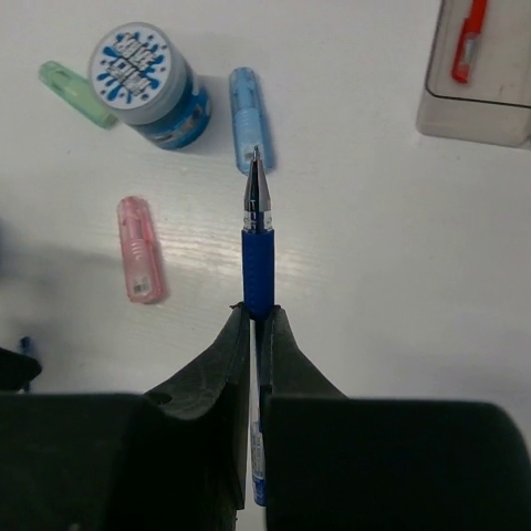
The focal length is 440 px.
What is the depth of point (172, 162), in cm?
34.9
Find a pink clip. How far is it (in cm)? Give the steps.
Position in the image: (146, 282)
Edges: (129, 197), (149, 302)
Size in pixels = √((149 − 129)² + (302 − 197)²) = 107 px
True size ≈ 8.5 cm
Depth = focal length × true size ÷ size in pixels = 440 × 8.5 ÷ 107 = 35.0 cm
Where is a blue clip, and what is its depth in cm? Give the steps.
Position in the image: (251, 133)
Edges: (232, 123), (264, 116)
Size in pixels = √((264 − 232)² + (123 − 116)²) = 33 px
True size ≈ 2.4 cm
Depth = focal length × true size ÷ size in pixels = 440 × 2.4 ÷ 33 = 32.0 cm
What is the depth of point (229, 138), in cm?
34.1
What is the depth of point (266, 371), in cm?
9.2
